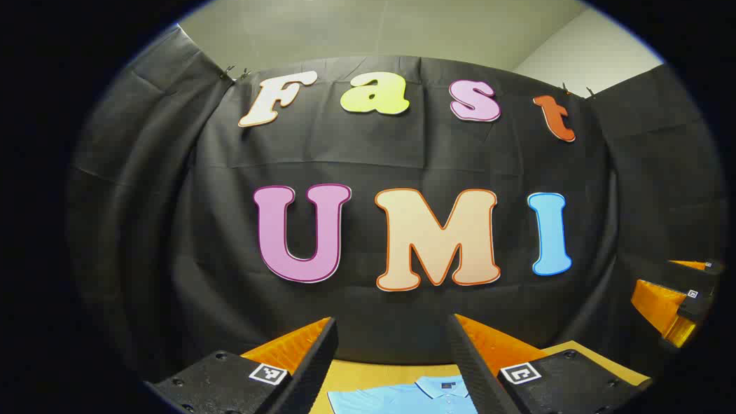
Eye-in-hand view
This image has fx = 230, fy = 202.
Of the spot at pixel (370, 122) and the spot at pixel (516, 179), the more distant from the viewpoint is the spot at pixel (370, 122).
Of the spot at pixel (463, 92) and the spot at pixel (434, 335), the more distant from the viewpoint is the spot at pixel (463, 92).
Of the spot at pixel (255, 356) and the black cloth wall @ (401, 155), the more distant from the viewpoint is the black cloth wall @ (401, 155).
